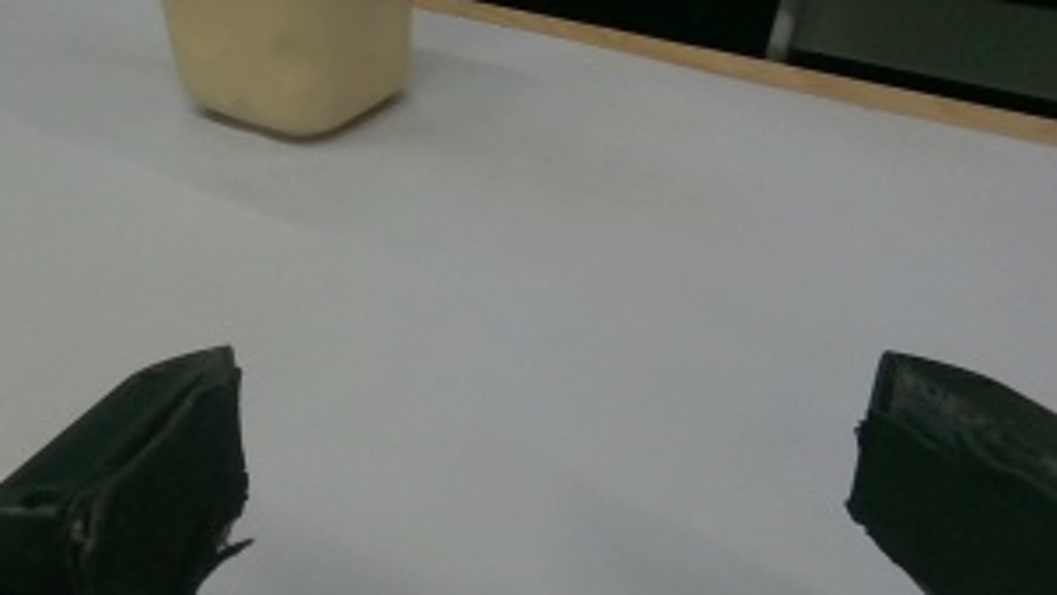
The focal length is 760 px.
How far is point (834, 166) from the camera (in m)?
0.313
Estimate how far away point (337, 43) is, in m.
0.295
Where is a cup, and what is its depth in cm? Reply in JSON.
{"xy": [281, 29], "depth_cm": 28.1}
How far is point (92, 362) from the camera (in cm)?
21.1
